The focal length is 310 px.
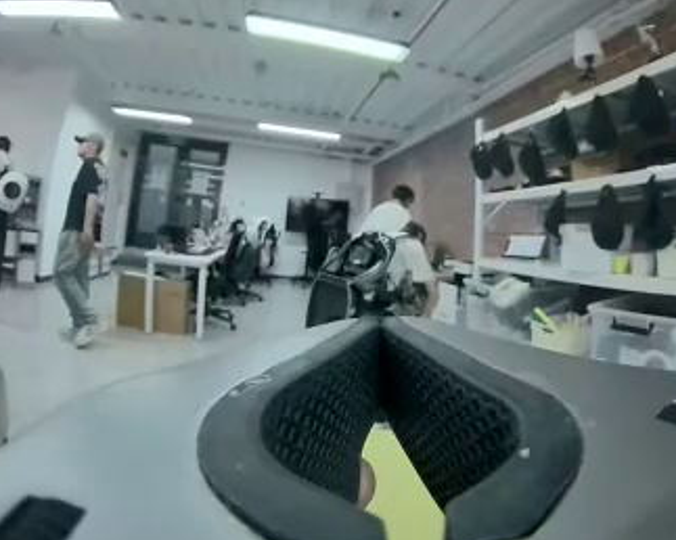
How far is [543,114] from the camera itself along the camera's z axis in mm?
1313

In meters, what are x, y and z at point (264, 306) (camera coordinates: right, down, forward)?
(-0.949, 0.496, 4.281)

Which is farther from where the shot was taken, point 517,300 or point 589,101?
point 517,300

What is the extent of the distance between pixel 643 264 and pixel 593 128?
61.0 centimetres

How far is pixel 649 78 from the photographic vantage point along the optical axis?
0.713 m

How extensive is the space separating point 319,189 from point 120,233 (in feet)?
11.955

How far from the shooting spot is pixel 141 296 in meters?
2.853

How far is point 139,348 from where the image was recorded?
250.5 cm

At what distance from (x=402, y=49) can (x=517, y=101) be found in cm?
123.3

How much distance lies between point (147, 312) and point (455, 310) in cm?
264.3

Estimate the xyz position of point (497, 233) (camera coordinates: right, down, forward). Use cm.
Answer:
(143.0, -27.0, 267.0)

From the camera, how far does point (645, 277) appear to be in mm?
928

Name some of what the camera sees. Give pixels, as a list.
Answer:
- tablecloth [409, 534]

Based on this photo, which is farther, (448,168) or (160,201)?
(160,201)

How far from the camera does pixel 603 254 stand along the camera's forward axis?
3.575 feet

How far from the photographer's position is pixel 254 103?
4.057m

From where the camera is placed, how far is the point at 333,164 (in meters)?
5.204

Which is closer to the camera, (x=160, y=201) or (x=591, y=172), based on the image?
(x=591, y=172)
